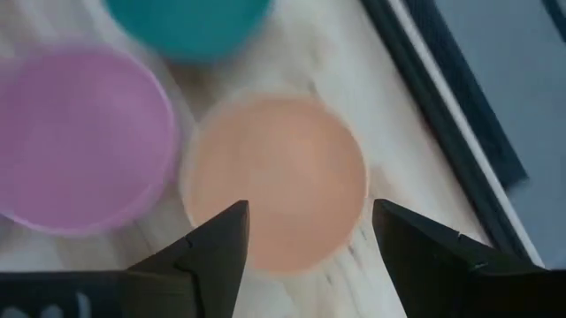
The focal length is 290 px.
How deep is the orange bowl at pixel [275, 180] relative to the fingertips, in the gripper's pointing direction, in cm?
18.4 centimetres
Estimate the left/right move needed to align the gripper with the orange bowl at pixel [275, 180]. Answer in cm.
left by 2.0 centimetres
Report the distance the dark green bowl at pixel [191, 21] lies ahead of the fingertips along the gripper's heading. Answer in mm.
243 millimetres
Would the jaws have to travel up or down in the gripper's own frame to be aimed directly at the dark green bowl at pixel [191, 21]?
up
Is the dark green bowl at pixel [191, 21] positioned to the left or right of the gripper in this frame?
left
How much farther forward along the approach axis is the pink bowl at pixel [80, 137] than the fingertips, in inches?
6.8 inches
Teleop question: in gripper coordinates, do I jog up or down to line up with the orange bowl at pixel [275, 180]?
down
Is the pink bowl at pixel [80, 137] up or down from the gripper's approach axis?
down
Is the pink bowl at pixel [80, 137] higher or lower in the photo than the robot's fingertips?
higher
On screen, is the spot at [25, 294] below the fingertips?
yes
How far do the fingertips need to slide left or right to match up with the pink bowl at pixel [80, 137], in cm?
left by 21.1 centimetres
